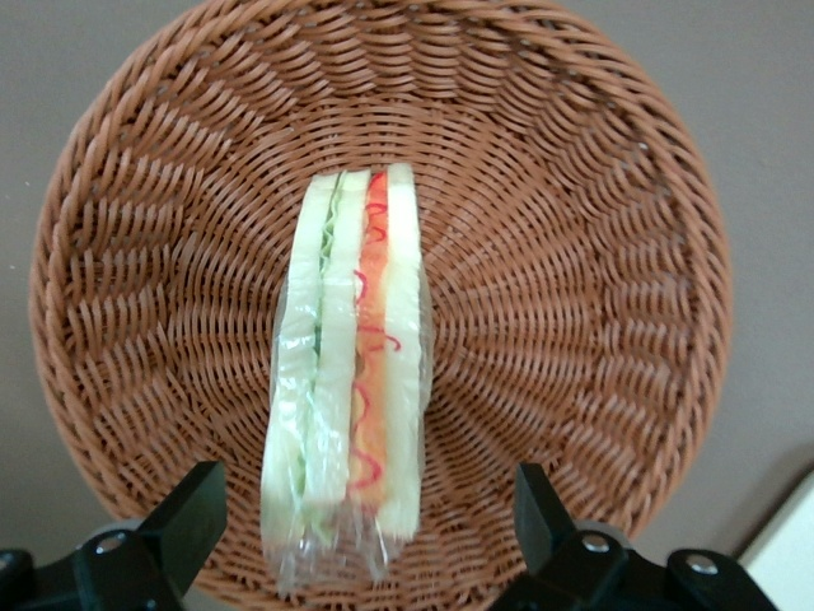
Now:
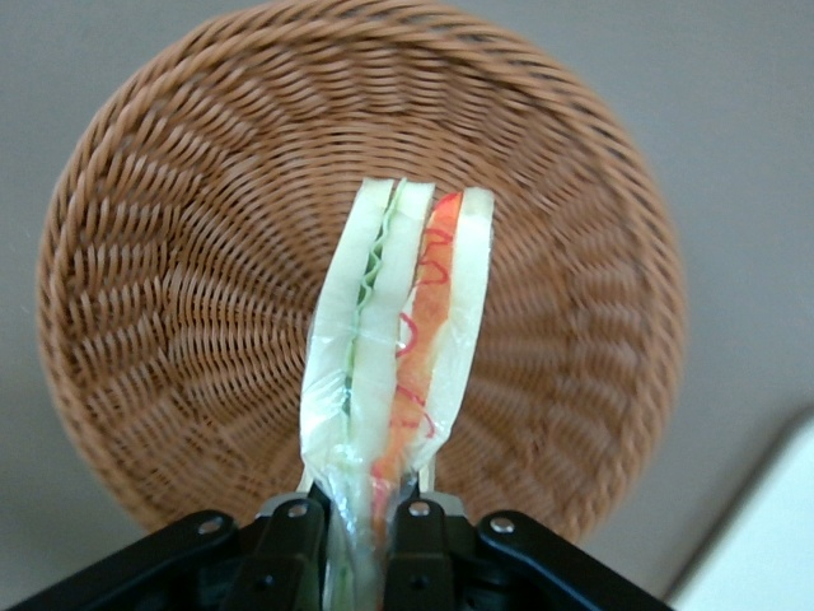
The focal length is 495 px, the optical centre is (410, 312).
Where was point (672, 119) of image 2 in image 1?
[713, 136]
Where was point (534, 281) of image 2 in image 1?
[564, 288]
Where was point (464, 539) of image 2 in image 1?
on the gripper
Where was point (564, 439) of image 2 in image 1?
[581, 457]
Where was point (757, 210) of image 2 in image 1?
[789, 238]
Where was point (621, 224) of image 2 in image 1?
[668, 232]
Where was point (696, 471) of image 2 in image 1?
[706, 503]
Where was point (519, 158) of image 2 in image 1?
[563, 157]
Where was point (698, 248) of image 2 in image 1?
[728, 271]
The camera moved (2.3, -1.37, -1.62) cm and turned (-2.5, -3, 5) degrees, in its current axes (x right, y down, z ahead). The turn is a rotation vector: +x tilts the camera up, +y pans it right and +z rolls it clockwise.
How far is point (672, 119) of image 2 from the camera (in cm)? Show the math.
In image 1: (713, 136)
Lens distortion: small
Corrected for the turn = (713, 136) rotated by (2.5, 3, -5) degrees = (737, 76)
Disparity in x = 737 - 672 = 65 px
Pixels from centre = 737 - 410 = 327 px
Depth = (focal length * move right - pixels from centre * move ahead) / disparity = (495 * 2.3 - 327 * (-1.62)) / 65 = (1138.5 - (-529.74)) / 65 = 1668.24 / 65 = 25.7 cm
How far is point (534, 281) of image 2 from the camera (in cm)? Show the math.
In image 1: (564, 288)
Lens distortion: small
Corrected for the turn = (564, 288) rotated by (2.5, 3, -5) degrees = (590, 251)
Disparity in x = 590 - 534 = 56 px
Pixels from centre = 590 - 410 = 180 px
Depth = (focal length * move right - pixels from centre * move ahead) / disparity = (495 * 2.3 - 180 * (-1.62)) / 56 = (1138.5 - (-291.6)) / 56 = 1430.1 / 56 = 25.5 cm
